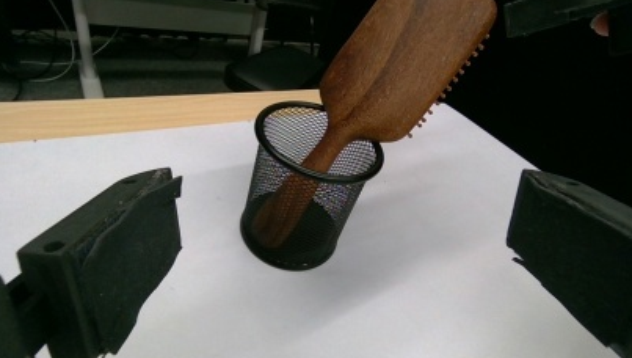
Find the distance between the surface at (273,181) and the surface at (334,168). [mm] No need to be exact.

They're about 80 millimeters apart.

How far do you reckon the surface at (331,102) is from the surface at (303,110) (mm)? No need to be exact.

24 millimeters or so.

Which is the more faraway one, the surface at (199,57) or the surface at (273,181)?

The surface at (199,57).

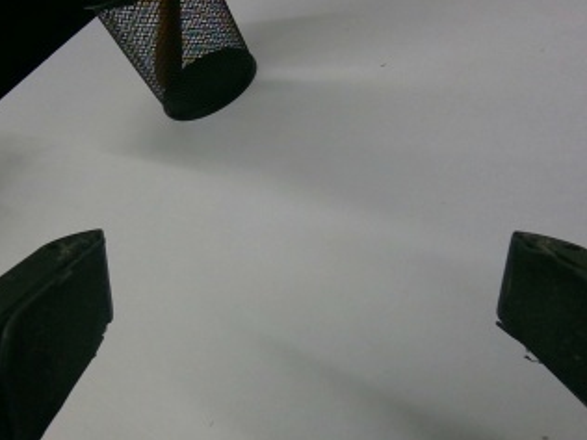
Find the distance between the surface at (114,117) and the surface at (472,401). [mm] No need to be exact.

They're about 341 millimeters apart.

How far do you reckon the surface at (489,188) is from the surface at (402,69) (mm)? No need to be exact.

105 millimeters or so.

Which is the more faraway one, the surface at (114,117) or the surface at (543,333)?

The surface at (114,117).

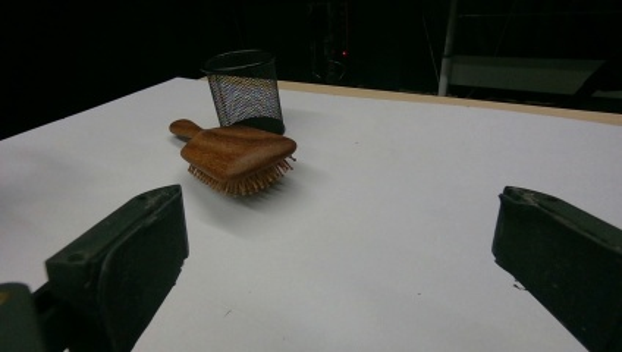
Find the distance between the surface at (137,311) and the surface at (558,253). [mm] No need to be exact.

They're about 89 millimeters apart.

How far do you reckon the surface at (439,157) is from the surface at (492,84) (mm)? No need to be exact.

1473 millimeters or so.

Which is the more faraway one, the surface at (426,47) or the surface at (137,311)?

The surface at (426,47).

